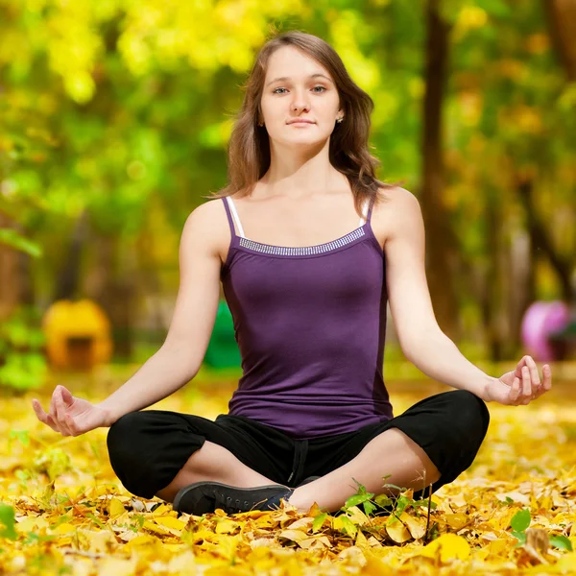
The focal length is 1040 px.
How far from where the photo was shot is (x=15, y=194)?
7438 mm

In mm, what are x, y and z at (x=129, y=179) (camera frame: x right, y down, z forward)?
(-2371, -1626, 15547)

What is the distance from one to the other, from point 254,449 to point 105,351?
1354 centimetres

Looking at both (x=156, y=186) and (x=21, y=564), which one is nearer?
(x=21, y=564)

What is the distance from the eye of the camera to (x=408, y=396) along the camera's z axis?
419 inches

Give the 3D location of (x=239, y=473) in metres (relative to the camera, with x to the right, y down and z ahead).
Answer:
(-0.17, 0.65, 3.63)

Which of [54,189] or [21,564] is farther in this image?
[54,189]

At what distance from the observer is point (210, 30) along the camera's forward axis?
11070 mm

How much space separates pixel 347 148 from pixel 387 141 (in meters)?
11.0

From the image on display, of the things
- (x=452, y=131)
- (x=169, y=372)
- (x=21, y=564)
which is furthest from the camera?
(x=452, y=131)

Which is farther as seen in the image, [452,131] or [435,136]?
[452,131]

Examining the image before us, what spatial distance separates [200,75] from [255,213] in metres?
11.3

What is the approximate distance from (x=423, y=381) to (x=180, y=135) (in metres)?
6.43

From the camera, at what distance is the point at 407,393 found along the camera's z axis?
10953 millimetres

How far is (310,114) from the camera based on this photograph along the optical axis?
397cm

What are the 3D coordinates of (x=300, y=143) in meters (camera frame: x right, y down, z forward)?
(0.05, -0.55, 3.98)

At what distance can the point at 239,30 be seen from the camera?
1082cm

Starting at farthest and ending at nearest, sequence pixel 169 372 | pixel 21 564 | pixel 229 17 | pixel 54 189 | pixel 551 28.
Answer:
pixel 54 189 > pixel 229 17 > pixel 551 28 > pixel 169 372 > pixel 21 564

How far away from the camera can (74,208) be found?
50.1 feet

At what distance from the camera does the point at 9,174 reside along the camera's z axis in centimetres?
702

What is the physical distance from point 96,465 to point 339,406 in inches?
79.5

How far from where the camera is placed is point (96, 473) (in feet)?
16.1

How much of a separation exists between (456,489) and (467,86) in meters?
12.4
